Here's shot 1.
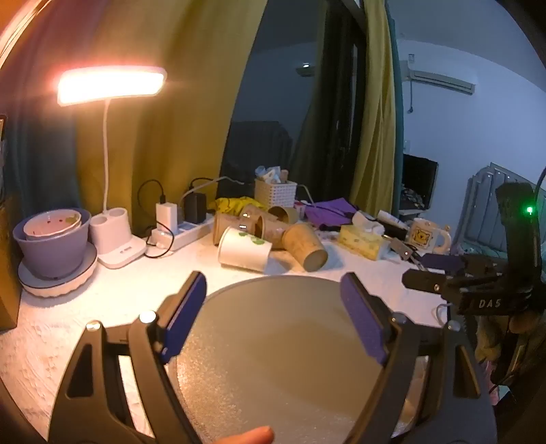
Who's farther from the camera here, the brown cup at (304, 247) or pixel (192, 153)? Of the brown cup at (304, 247) and pixel (192, 153), the more remote from the camera is pixel (192, 153).
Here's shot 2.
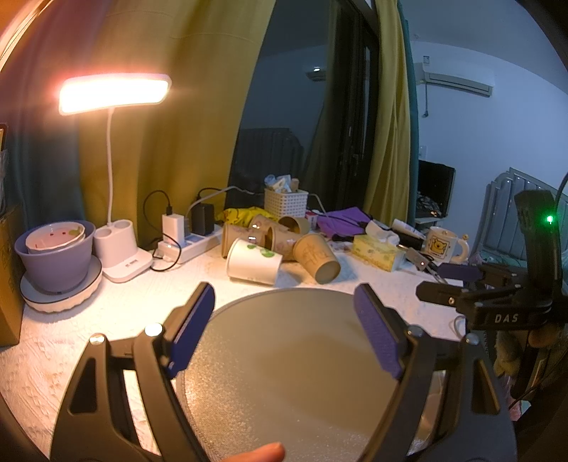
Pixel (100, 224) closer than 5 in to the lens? nope
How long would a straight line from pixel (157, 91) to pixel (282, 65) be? The distance from pixel (157, 91) to pixel (282, 65) is 33.8 in.
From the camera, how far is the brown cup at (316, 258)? Relative to the camera, the brown cup at (316, 258) sits at a depth of 14.6 in.
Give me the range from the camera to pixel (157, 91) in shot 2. The camera sees pixel (157, 91) in shot 2 at a depth of 8.2 in.
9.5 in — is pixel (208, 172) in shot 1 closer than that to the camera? nope
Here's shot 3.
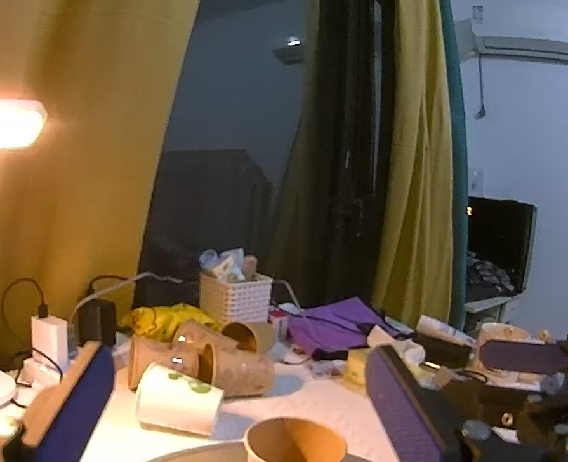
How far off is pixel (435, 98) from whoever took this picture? Measured from the camera, pixel (435, 98) is 50.1 in away.
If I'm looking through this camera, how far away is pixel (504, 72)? Pixel (504, 72) appears at a camera distance of 76.7 in.
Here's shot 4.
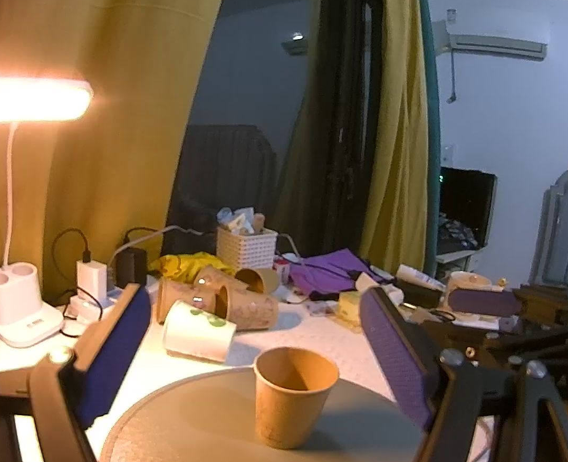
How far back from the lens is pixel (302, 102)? Looking through the camera, pixel (302, 102) is about 50.7 in away.
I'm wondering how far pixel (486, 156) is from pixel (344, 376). The Euclidean distance from pixel (344, 376) to pixel (486, 156) measures 81.3 in.
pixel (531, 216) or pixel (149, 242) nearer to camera Out of pixel (531, 216) and pixel (149, 242), closest to the camera is pixel (149, 242).
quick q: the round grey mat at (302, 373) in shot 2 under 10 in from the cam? yep
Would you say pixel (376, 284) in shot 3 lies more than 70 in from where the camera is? nope
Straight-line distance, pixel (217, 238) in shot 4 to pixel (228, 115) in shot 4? Taking depth into account, pixel (217, 238) in shot 4 and pixel (228, 115) in shot 4 are 17.2 in apart.
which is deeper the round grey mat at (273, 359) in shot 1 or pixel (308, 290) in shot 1 Given the round grey mat at (273, 359) in shot 1 and pixel (308, 290) in shot 1, the farther one from the lens is pixel (308, 290) in shot 1.
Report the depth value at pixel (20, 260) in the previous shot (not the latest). The distance from the camera to pixel (20, 260) in the previous shot (not the latest) is 16.0 in.
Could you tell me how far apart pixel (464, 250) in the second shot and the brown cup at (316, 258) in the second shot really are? The vector from pixel (464, 250) in the second shot to the brown cup at (316, 258) in the second shot has a length of 18.3 in.
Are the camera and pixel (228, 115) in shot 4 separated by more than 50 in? nope
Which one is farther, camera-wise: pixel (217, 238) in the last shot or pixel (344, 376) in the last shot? As for pixel (217, 238) in the last shot and pixel (344, 376) in the last shot, the farther away is pixel (217, 238) in the last shot.
